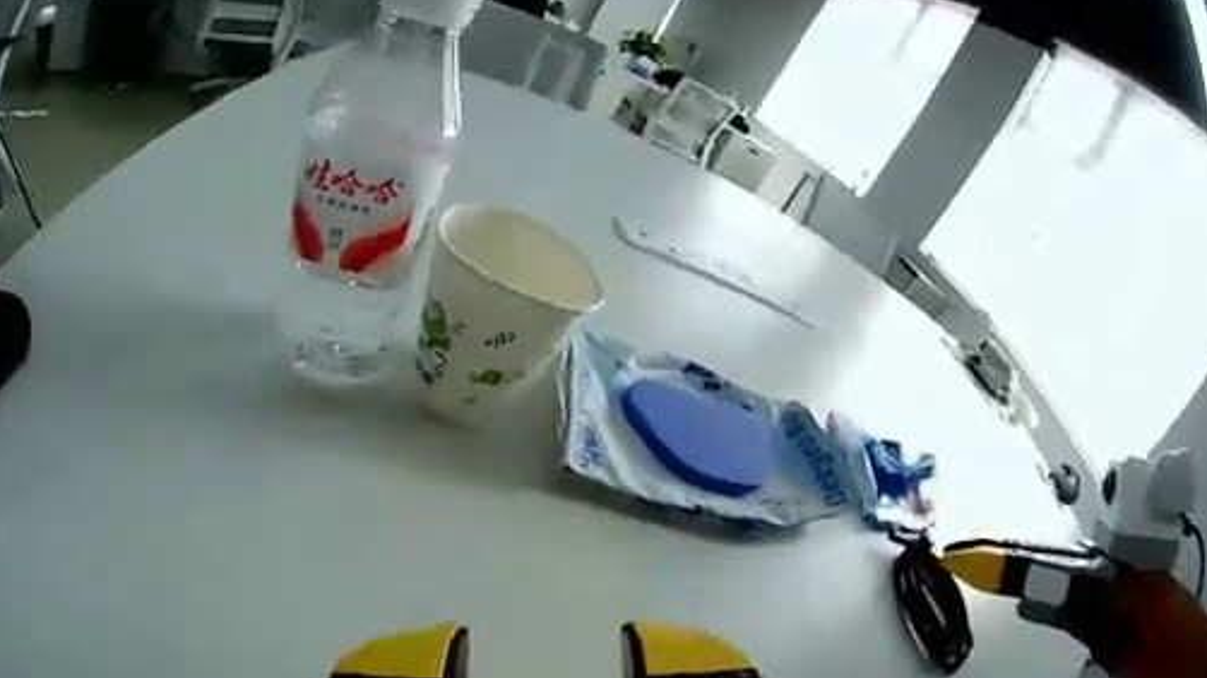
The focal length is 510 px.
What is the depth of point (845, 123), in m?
2.823
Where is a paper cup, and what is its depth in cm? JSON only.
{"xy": [508, 289], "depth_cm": 17.2}
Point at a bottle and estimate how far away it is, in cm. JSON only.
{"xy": [383, 119], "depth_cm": 13.6}
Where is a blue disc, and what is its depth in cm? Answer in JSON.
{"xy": [710, 443], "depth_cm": 27.7}
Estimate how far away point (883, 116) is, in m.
2.492
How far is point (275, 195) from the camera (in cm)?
29.4
